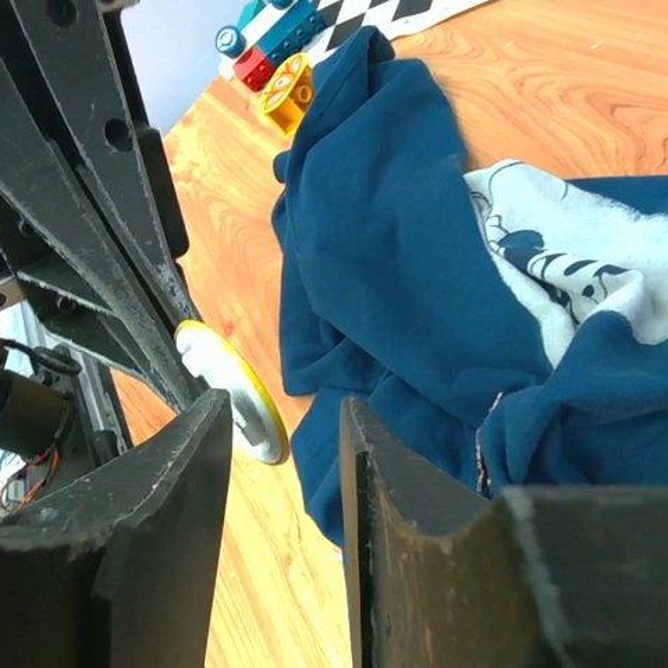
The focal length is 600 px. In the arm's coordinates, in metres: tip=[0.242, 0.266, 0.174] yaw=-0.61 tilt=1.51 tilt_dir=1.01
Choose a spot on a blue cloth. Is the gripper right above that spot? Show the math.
Blue cloth: at (624, 330)
Where the gripper would land: (514, 550)
Offset right in the picture ≈ 0.073 m
Offset up in the picture ≈ 0.037 m
Picture right, in the arm's axes = (cos(yaw), sin(yaw)) = (cos(-0.61), sin(-0.61)) = (0.820, -0.573)
Picture up, in the arm's axes = (-sin(yaw), cos(yaw)) = (0.573, 0.820)
Move = offset right * picture right + offset up * picture up = 0.073 * (0.820, -0.573) + 0.037 * (0.573, 0.820) = (0.081, -0.011) m
Target = tip + move = (0.242, 0.266) + (0.081, -0.011) = (0.323, 0.255) m
Distance to move = sqrt(0.081^2 + (-0.011)^2) = 0.082 m
Lined up (within 0.02 m)? 0.082 >= 0.02, so no
